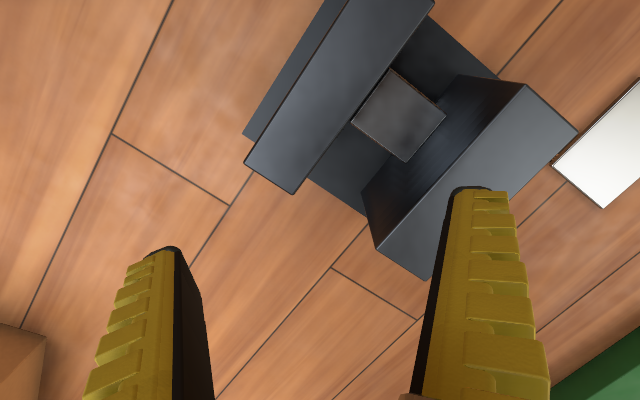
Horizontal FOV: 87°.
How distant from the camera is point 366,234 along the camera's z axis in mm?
362

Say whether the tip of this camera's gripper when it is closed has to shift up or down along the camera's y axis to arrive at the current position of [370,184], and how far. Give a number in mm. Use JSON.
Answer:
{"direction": "up", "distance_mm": 35}

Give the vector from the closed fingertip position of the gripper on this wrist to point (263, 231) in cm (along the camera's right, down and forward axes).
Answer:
(-5.9, 1.4, 22.3)

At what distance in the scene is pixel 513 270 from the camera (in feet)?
0.26

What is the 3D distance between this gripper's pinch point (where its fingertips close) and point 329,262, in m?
0.24

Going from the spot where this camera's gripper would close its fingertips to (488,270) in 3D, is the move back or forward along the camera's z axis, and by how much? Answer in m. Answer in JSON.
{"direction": "back", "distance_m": 0.058}

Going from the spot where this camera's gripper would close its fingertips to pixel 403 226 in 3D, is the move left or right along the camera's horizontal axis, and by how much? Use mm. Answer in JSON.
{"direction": "right", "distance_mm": 59}

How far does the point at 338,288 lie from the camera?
0.39m

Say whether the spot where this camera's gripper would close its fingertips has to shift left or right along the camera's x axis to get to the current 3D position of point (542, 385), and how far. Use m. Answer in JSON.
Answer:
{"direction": "right", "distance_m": 0.038}

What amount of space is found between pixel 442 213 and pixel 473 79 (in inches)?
4.44

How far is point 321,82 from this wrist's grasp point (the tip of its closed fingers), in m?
0.11

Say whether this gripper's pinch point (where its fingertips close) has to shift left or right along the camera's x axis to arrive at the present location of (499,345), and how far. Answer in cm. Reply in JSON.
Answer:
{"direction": "right", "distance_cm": 3.4}

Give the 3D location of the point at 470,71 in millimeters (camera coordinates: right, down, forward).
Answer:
(132, -113, 297)

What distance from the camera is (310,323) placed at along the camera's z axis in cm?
41.2

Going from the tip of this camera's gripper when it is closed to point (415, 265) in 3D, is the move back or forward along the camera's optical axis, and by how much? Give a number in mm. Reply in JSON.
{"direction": "forward", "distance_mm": 108}

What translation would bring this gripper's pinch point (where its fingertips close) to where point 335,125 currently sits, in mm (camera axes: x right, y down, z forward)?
(11, -65, 68)

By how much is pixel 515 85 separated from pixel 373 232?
134mm

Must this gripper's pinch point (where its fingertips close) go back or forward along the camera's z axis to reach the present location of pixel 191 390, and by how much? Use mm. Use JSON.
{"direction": "back", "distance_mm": 61}

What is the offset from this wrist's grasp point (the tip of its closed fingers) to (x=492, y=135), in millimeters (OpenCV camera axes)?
(108, -59, 70)

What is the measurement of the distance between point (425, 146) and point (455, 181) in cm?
5.6
